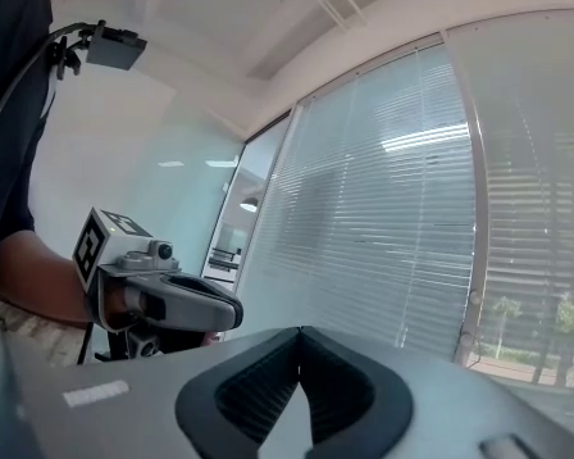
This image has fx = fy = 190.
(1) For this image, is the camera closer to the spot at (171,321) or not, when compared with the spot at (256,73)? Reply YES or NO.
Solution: YES
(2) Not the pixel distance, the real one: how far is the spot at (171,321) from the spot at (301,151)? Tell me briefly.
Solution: Estimated: 107 cm.
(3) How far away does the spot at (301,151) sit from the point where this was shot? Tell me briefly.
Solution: Close to 106 cm.
